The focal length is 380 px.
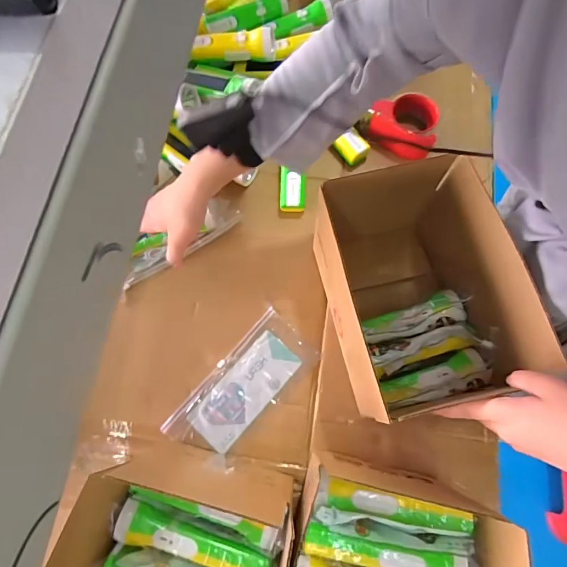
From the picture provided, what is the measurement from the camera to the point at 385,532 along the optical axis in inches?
16.54

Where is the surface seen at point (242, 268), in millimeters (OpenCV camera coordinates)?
(-67, -25, 635)

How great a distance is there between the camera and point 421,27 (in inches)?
11.51

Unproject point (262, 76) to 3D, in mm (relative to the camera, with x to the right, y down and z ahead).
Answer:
(-38, -378, 695)

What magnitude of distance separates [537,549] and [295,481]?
1.53 metres

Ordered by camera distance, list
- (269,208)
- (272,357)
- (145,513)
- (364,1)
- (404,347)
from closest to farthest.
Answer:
(364,1) < (145,513) < (404,347) < (272,357) < (269,208)

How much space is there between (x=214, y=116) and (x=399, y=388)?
1.281 feet

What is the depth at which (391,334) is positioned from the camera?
0.52 meters

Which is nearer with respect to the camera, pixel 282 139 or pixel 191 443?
pixel 282 139

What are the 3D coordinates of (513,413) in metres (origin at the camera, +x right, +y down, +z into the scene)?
(0.206, 0.116, 0.343)

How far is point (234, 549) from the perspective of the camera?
0.42 m

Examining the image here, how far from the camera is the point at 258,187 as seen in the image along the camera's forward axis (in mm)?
625

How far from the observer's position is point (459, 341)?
0.52m

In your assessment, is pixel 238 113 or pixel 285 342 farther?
pixel 285 342

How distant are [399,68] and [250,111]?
5.37 inches

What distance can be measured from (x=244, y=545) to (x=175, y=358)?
0.27 meters

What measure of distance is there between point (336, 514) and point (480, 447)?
0.25 m

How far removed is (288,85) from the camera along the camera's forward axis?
0.35 metres

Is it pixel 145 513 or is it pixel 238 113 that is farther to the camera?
pixel 145 513

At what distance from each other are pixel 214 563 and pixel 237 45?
750 millimetres

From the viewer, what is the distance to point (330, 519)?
41.6 centimetres

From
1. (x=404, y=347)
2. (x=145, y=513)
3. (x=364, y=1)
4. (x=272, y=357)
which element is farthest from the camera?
(x=272, y=357)

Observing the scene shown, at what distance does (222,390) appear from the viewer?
56.4 centimetres
